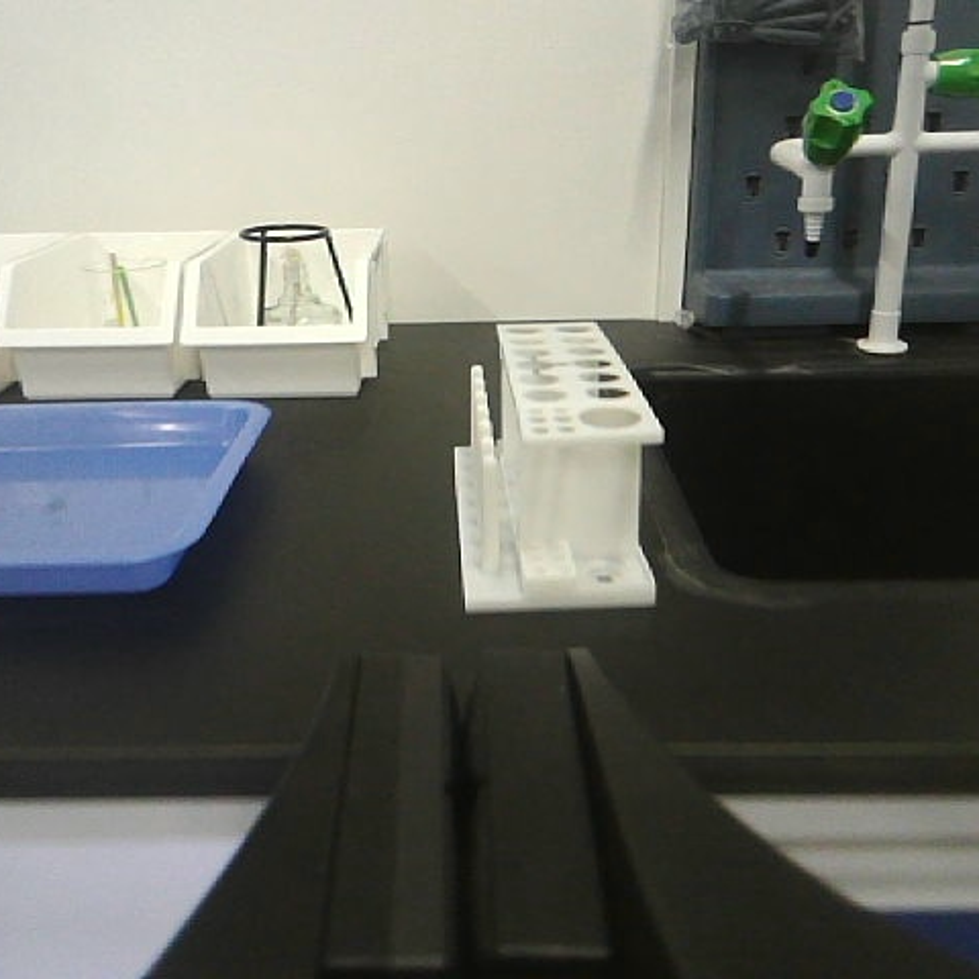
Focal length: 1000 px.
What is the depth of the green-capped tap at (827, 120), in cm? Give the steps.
Actual size ≈ 3.8 cm
Edges: (808, 113), (859, 134)
Size in the image = sqrt((859 - 808)^2 + (134 - 113)^2) = 55 px
Distance from the camera = focal length * actual size / size in the image = 1000 * 3.8 / 55 = 69.1 cm
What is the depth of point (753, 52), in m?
0.978
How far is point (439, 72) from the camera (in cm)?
102.5
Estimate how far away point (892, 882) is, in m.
0.459
